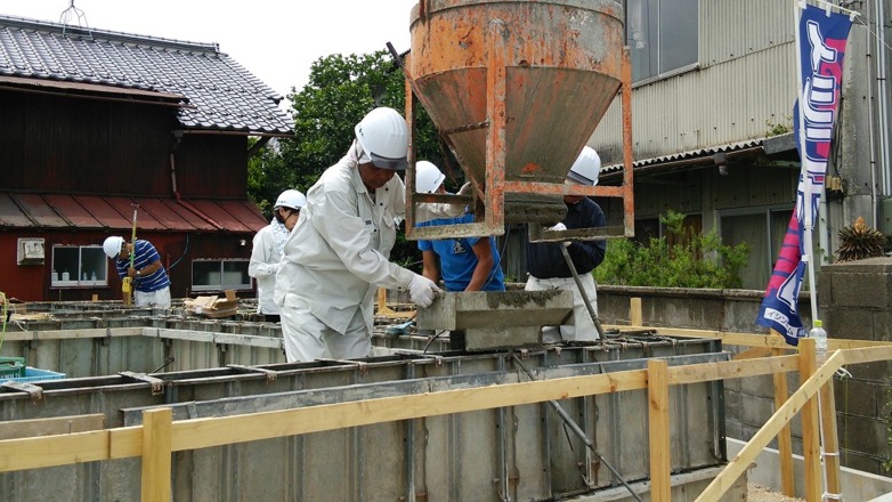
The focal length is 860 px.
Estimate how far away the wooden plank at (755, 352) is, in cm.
668.8
